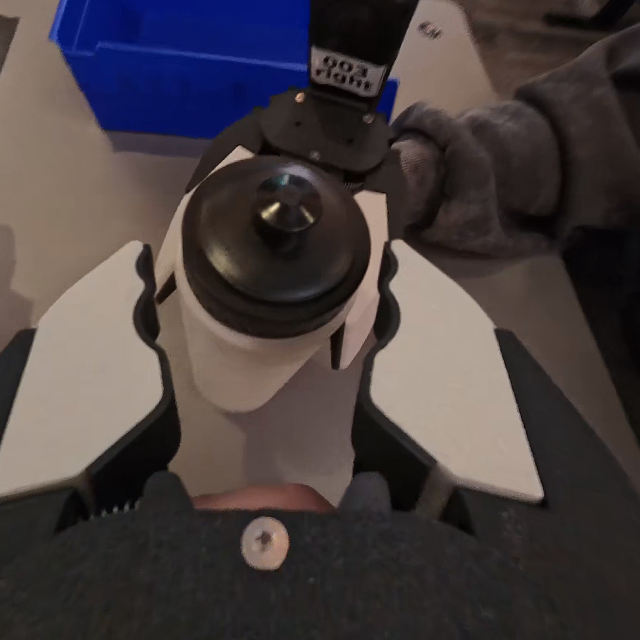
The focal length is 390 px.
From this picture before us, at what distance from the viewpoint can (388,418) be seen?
0.241 ft

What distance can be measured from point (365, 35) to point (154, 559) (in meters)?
0.197

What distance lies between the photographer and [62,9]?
0.257 metres

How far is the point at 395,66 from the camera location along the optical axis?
47.9 cm

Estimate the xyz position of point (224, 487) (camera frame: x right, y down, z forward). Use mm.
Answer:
(-70, 115, 286)

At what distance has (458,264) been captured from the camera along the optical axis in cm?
40.0

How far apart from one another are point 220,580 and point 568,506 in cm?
5.0

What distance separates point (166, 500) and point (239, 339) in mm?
78

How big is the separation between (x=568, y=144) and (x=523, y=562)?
408mm

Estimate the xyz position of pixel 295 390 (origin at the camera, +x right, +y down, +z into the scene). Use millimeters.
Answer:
(-23, 53, 320)

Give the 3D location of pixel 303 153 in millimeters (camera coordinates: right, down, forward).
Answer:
(-10, -90, 199)

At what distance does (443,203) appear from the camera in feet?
1.056

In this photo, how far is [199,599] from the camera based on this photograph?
4.7 centimetres

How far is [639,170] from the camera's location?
0.373 metres

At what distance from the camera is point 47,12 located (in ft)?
1.223

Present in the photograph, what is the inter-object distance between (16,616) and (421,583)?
4.5 cm

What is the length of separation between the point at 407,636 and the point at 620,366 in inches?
20.64

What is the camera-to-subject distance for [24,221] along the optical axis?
30.0 cm
